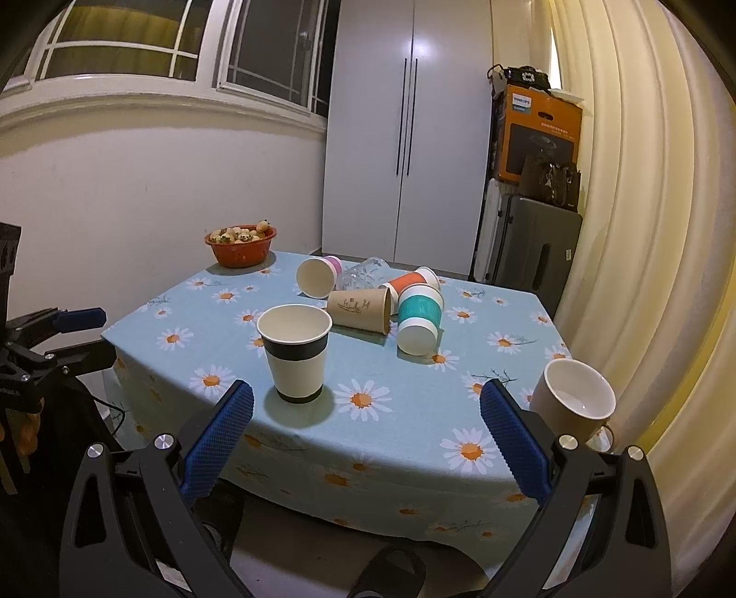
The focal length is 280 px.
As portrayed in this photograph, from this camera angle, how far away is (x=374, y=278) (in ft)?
1.595

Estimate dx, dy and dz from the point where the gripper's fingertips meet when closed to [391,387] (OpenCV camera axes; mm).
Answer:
(32, 61, 200)

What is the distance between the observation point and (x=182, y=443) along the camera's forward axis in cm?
6.5

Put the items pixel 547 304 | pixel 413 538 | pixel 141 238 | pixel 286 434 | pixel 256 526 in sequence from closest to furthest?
pixel 286 434
pixel 413 538
pixel 256 526
pixel 141 238
pixel 547 304

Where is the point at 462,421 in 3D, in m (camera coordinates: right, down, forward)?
(0.109, 0.127, 0.282)

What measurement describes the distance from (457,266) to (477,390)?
5.066 feet

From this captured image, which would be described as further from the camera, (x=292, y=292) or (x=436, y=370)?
(x=292, y=292)

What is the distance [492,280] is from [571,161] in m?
0.810

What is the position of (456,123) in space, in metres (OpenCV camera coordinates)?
(0.547, -1.082, 1.361)

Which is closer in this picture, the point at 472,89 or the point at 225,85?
the point at 225,85

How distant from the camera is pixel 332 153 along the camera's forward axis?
163.2cm

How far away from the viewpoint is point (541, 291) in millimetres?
1155

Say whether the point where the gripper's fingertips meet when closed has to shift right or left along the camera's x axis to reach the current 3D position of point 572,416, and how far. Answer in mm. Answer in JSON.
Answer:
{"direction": "right", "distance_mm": 200}

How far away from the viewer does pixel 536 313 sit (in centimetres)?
52.2

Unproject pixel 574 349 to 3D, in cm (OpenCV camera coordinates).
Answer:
(95.7, 19.6, 101.8)

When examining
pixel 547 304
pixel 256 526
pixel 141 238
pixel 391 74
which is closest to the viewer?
pixel 256 526

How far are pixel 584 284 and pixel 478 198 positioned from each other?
839 millimetres

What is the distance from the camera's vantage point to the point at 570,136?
96.1cm

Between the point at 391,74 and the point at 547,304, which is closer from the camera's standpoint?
the point at 547,304

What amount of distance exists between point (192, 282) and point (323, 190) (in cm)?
149.0

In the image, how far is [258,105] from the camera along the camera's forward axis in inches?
36.28

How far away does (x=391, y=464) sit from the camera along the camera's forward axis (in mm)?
238

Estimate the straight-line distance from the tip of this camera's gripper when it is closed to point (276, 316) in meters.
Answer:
0.194

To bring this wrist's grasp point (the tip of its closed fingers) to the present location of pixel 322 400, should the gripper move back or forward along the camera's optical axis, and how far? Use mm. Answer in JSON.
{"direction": "forward", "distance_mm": 174}

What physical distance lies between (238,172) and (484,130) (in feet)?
4.501

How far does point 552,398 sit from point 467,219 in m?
1.582

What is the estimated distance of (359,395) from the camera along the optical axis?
31.5 cm
